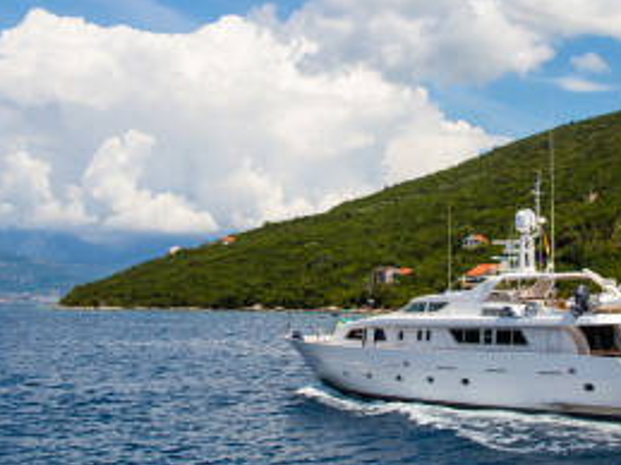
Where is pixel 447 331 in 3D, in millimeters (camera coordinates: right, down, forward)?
(6272, 4568, 36892)

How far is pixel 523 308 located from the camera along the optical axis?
34.2 metres

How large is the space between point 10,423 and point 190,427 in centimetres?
826

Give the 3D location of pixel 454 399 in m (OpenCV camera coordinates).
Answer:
(6.54, 7.54, 36.59)

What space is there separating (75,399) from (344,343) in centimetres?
1505

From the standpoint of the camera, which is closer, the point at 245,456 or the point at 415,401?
the point at 245,456

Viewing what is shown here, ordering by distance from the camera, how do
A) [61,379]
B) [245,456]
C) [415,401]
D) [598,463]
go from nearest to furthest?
[598,463] → [245,456] → [415,401] → [61,379]

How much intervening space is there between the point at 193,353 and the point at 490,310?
43827 millimetres

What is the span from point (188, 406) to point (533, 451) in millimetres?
20319

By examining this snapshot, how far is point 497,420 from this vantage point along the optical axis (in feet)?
111

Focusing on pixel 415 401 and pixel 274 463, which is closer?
pixel 274 463

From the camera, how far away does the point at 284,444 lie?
1270 inches

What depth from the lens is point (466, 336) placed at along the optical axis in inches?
1433

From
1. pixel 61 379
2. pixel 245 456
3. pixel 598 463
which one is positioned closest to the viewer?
pixel 598 463

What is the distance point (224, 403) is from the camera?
43.6 m

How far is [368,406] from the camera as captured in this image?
130 feet

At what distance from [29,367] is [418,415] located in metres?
38.3

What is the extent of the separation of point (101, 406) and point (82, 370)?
19.5 m

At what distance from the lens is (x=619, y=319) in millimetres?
31508

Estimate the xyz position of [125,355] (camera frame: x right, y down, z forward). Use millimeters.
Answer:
(-15052, 10462, 74124)

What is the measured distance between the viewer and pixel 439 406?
123 feet

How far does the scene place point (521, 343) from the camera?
34273 millimetres

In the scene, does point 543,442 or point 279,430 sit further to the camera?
point 279,430
